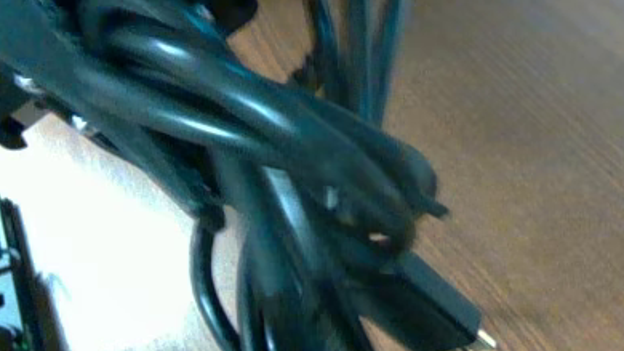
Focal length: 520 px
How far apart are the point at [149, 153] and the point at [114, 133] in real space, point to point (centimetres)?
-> 0.9 centimetres
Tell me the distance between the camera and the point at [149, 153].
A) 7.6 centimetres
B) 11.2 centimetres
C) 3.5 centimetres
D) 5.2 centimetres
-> B
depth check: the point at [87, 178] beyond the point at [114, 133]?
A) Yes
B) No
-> A
